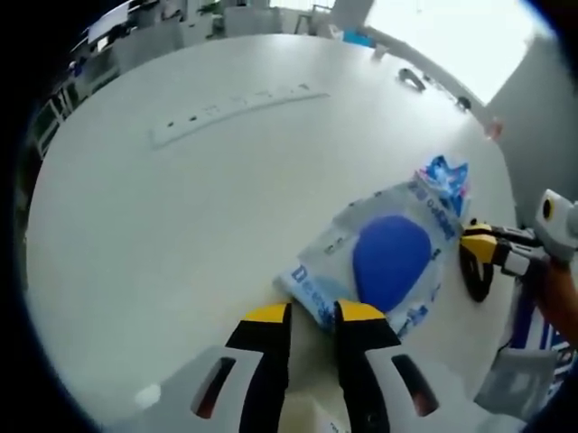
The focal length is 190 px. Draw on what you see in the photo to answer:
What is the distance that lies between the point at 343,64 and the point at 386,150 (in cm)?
39.6

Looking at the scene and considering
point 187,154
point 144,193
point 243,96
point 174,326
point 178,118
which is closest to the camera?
point 174,326

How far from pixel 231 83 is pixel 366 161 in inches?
10.53

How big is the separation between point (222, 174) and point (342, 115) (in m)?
0.21

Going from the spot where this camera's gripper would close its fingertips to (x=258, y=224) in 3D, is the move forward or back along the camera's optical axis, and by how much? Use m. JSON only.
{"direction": "forward", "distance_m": 0.037}

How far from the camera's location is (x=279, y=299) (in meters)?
0.14

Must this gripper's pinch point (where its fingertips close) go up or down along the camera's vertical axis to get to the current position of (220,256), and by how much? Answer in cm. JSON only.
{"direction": "up", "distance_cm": 2.2}

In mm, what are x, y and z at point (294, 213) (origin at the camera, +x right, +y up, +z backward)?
(-11, 8, -173)

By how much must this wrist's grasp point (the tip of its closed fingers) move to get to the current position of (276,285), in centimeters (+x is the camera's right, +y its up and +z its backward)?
(-2.1, 0.0, -1.9)

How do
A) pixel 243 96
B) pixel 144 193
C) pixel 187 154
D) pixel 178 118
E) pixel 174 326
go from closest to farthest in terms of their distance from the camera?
1. pixel 174 326
2. pixel 144 193
3. pixel 187 154
4. pixel 178 118
5. pixel 243 96

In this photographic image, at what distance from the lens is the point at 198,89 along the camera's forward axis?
23.0cm

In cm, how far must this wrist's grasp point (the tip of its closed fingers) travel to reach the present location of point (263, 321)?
4.1

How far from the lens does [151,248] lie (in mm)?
127

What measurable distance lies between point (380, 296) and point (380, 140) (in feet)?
0.74

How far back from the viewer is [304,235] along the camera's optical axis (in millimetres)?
166

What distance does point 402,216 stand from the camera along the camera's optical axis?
187mm

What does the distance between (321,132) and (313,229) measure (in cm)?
14.0

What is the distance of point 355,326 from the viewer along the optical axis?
0.280 ft

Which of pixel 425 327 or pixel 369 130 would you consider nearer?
pixel 425 327

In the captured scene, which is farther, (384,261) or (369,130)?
(369,130)

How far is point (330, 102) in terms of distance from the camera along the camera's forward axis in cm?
27.7

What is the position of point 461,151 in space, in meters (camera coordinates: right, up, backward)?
(0.417, 0.192, -0.368)

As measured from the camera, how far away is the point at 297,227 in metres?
0.17

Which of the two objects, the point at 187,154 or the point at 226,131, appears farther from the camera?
the point at 226,131

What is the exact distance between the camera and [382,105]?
33.0 centimetres

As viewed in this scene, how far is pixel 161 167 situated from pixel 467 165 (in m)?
0.45

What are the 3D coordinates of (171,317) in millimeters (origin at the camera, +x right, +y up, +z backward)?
(-108, -76, -110)
